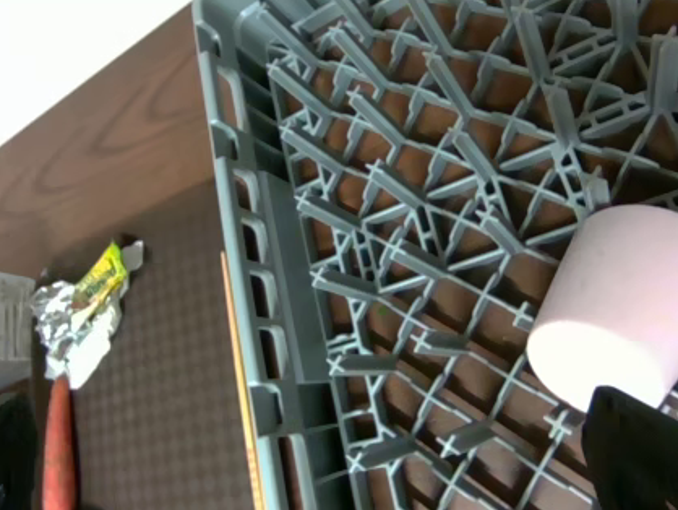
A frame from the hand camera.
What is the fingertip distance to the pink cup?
around 19.9 centimeters
